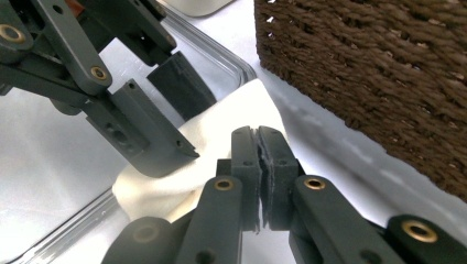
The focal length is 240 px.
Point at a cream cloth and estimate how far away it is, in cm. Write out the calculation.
Location: (162, 197)
Edge pixels: (126, 212), (272, 103)
Apparent size = √((272 - 126)² + (212 - 103)²) = 182 px
Real size ≈ 7.5 cm
Depth = focal length · real size / apparent size = 240 · 7.5 / 182 = 9.9 cm
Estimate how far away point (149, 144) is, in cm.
9.4
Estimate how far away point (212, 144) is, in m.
0.096
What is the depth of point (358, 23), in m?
0.108
